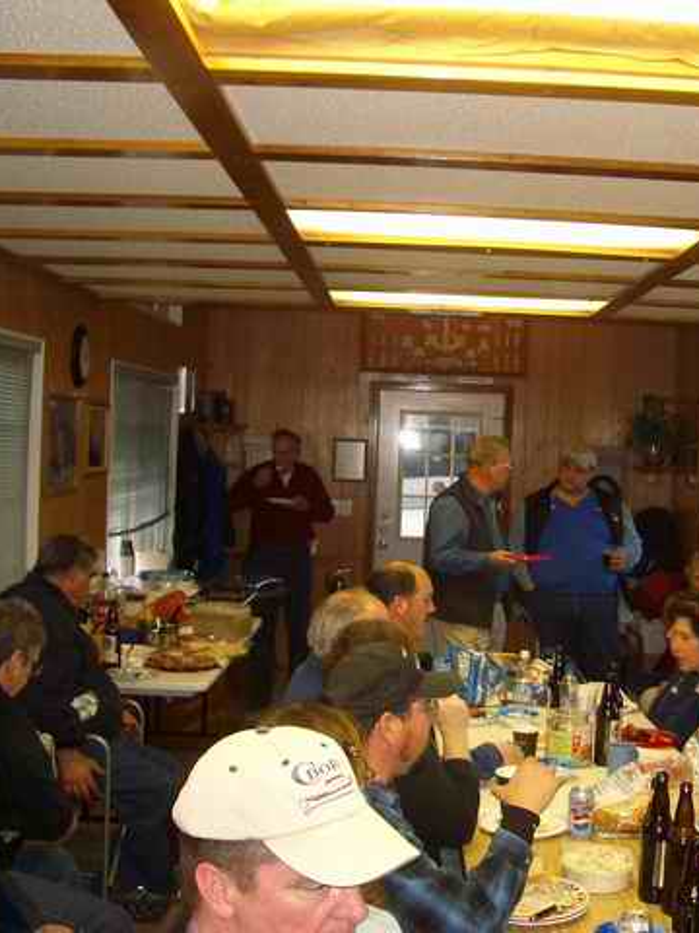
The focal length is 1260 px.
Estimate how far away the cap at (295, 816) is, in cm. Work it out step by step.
Edges: (190, 771), (419, 854)
Actual span ≈ 24.4 cm
Span in pixels = sqrt((419 - 190)^2 + (854 - 771)^2) = 244 px
Depth = focal length * actual span / span in pixels = 1260 * 24.4 / 244 = 126.0 cm
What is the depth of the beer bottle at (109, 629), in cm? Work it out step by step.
Edges: (110, 599), (112, 667)
Actual span ≈ 25.5 cm
Span in pixels = sqrt((112 - 110)^2 + (667 - 599)^2) = 68 px
Depth = focal length * actual span / span in pixels = 1260 * 25.5 / 68 = 472.5 cm
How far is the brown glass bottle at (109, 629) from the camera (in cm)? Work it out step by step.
Edges: (110, 600), (111, 667)
Actual span ≈ 25.0 cm
Span in pixels = sqrt((111 - 110)^2 + (667 - 600)^2) = 67 px
Depth = focal length * actual span / span in pixels = 1260 * 25.0 / 67 = 470.1 cm
